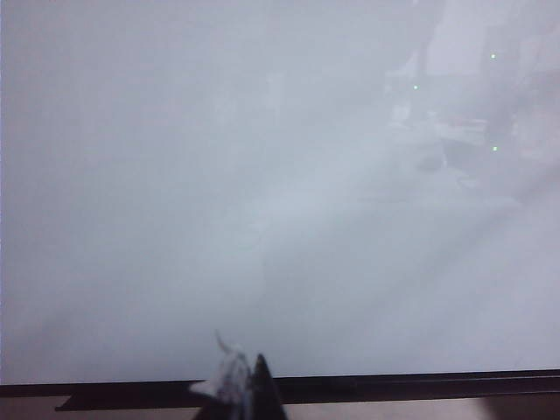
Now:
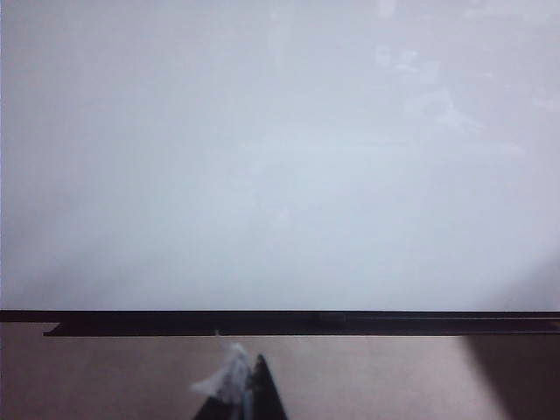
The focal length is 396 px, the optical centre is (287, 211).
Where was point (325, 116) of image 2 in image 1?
[328, 185]
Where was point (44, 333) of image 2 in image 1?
[55, 408]
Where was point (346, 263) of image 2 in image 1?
[354, 326]
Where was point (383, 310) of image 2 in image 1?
[395, 373]
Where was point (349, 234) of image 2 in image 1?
[356, 297]
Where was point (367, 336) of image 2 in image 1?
[379, 402]
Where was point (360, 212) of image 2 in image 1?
[365, 274]
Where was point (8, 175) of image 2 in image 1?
[26, 250]
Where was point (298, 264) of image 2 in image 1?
[307, 328]
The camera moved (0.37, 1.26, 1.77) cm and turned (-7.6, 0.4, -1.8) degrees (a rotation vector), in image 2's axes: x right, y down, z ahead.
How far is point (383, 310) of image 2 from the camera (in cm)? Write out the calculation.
In image 1: (395, 373)
Lens distortion: small
With the camera's turn undone = (395, 373) rotated by (7.6, -0.4, 1.8) degrees = (383, 317)
Shift in y = 317 - 310 = 7 px, too small to triangulate
Depth ≈ 47.9 cm
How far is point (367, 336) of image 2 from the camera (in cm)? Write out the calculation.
In image 1: (379, 402)
Lens distortion: small
With the camera's turn undone = (379, 402) rotated by (7.6, -0.4, 1.8) degrees = (366, 343)
Shift in y = 343 - 336 = 7 px, too small to triangulate
Depth ≈ 44.7 cm
